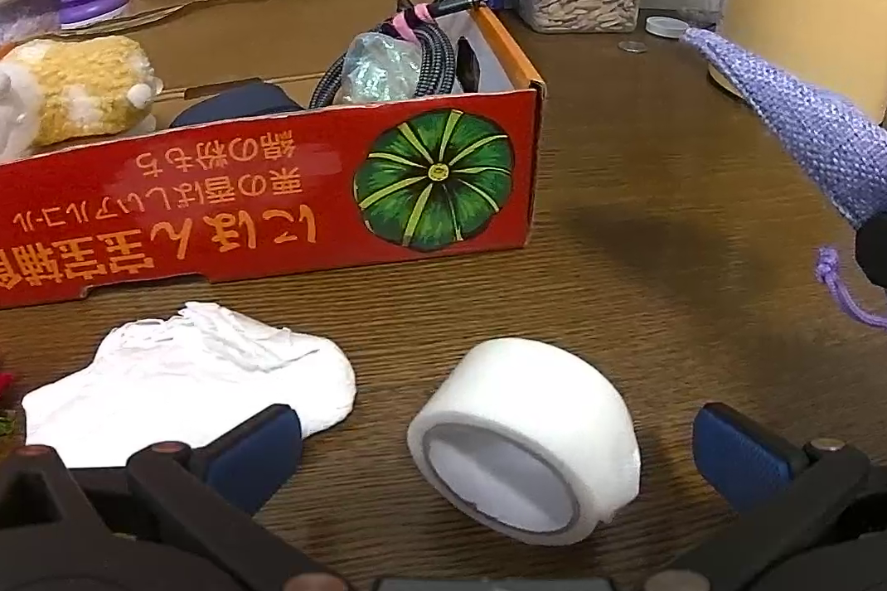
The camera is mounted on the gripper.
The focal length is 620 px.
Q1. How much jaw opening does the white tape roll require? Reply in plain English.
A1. In reality, the white tape roll is 49 millimetres wide.

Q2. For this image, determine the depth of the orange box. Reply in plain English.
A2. Relative to the camera, the orange box sits at a depth of 218 millimetres.

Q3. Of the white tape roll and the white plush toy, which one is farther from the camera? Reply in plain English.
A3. In this photo, of the white plush toy and the white tape roll, the more distant one is the white plush toy.

